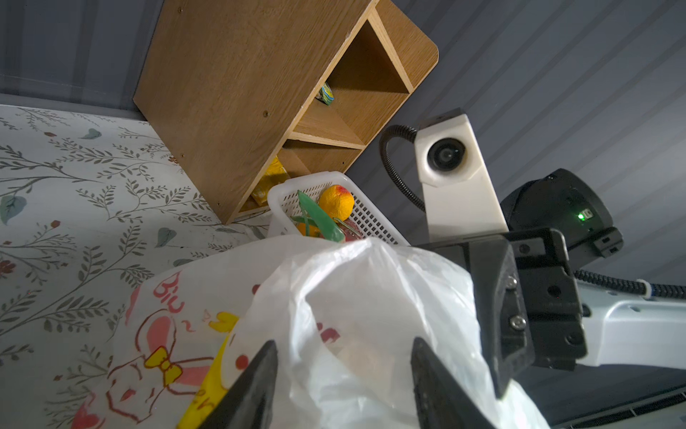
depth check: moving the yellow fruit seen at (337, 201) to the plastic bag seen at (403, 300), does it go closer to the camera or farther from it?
closer
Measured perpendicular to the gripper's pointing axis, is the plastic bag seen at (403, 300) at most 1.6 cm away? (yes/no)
no
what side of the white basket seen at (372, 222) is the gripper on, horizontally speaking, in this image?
left
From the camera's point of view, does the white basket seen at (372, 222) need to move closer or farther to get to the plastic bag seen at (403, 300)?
closer
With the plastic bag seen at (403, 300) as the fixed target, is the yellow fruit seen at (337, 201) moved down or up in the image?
down
